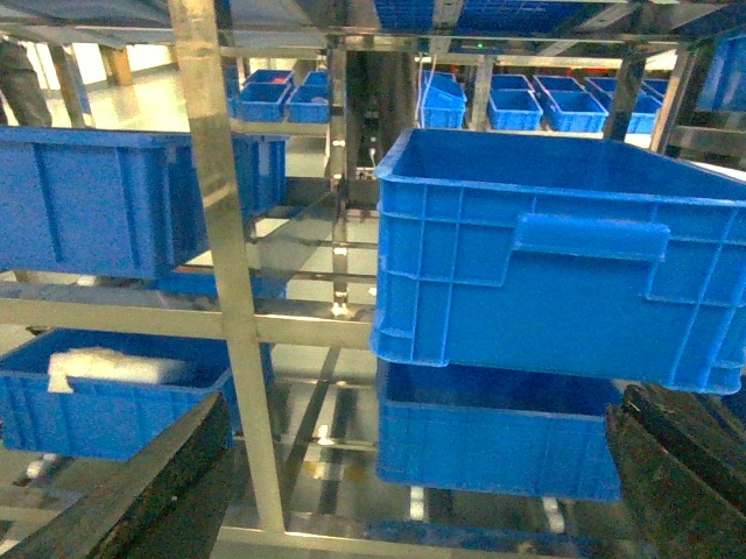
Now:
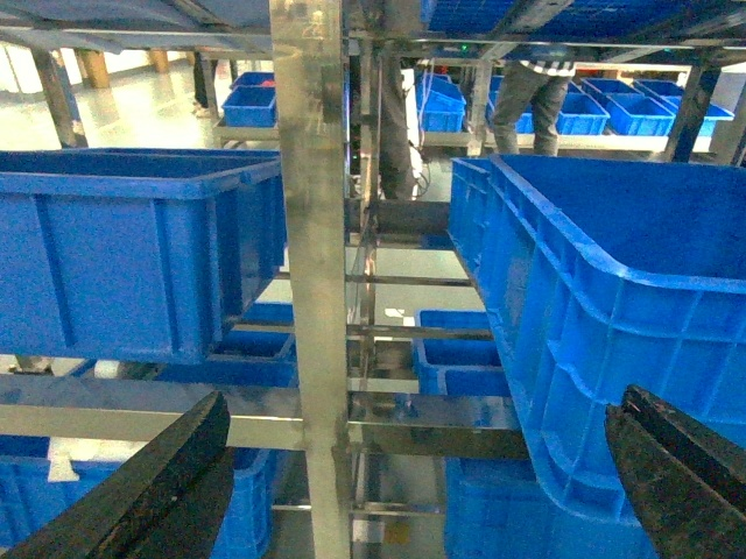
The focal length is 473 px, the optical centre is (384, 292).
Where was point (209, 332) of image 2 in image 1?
[163, 255]
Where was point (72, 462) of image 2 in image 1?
[68, 377]
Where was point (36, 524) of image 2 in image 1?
[39, 429]
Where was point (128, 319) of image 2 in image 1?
[102, 242]
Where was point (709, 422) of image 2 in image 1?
[459, 284]
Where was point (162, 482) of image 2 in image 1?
on the gripper
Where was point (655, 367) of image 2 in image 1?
[416, 243]
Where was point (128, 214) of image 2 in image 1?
[100, 160]
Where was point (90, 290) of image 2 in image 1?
[73, 218]
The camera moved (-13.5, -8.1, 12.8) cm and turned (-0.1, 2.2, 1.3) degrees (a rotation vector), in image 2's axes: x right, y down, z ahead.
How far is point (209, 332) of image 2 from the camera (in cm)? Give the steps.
Match in image 1: (163, 255)
Lens distortion: small
With the camera's turn undone = (163, 255) rotated by (0.1, -2.2, -1.3) degrees = (140, 259)
Parallax in y = 259 - 332 = -73 px
Pixels from centre = 259 - 292 = -33 px
Depth = (focal length * move down - pixels from centre * move ahead) / parallax = (473 * (-8.1) - (-33) * 12.8) / (-73) = (-3831.3 - (-422.4)) / (-73) = -3408.9 / (-73) = 46.7 cm
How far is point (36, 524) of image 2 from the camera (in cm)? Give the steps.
Match in image 1: (39, 429)
Lens distortion: small
With the camera's turn undone = (39, 429) rotated by (0.1, -2.2, -1.3) degrees = (14, 440)
Parallax in y = 440 - 524 = -84 px
Pixels from centre = 440 - 292 = 148 px
Depth = (focal length * move down - pixels from centre * move ahead) / parallax = (473 * (-8.1) - 148 * 12.8) / (-84) = (-3831.3 - 1894.4) / (-84) = -5725.7 / (-84) = 68.2 cm
